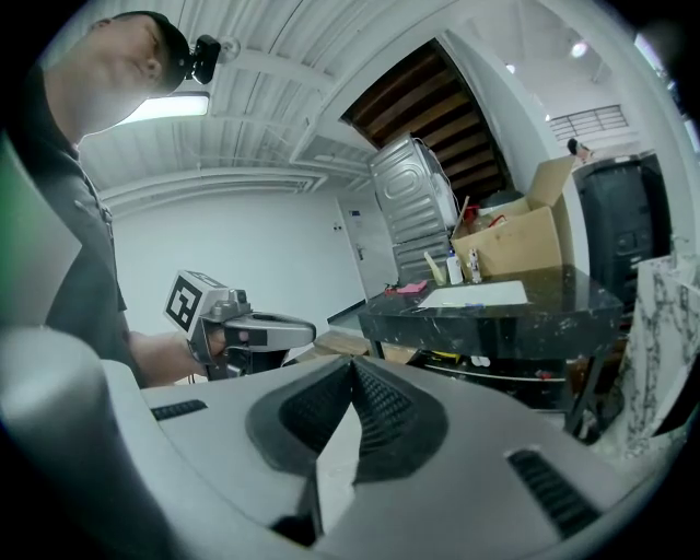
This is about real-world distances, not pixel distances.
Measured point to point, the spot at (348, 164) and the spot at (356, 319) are 8 ft apart.
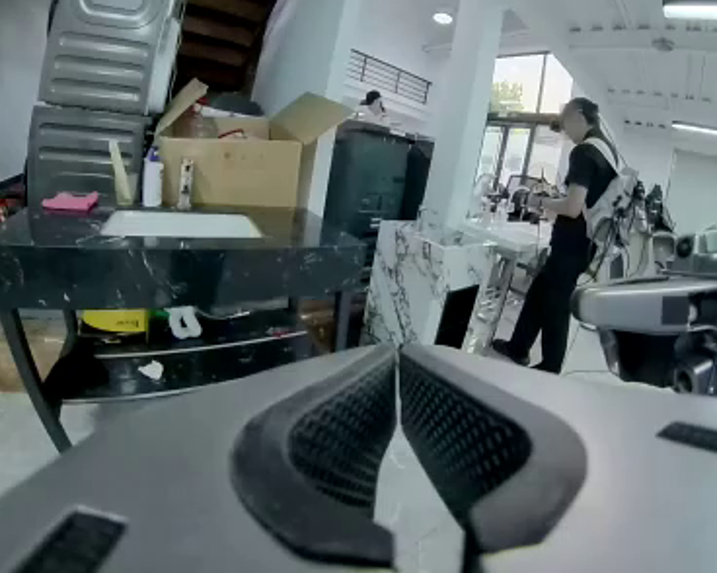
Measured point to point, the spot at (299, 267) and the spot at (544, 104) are 22 ft apart.
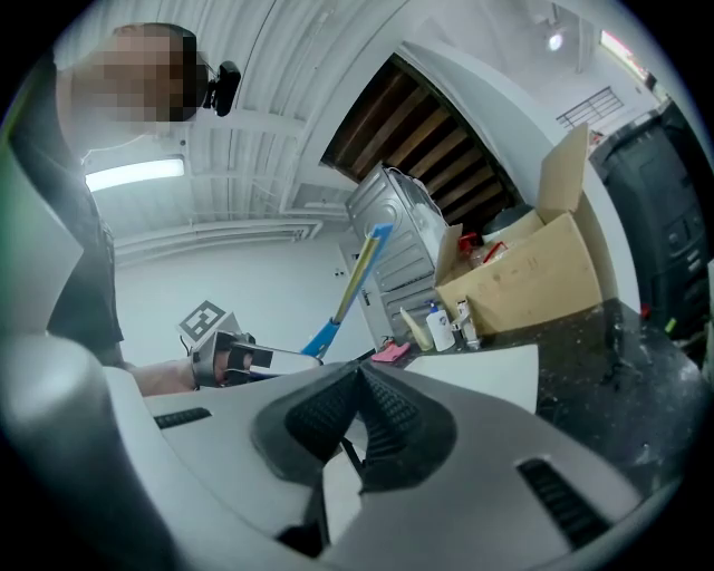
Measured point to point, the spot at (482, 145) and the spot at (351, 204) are 5 ft apart.
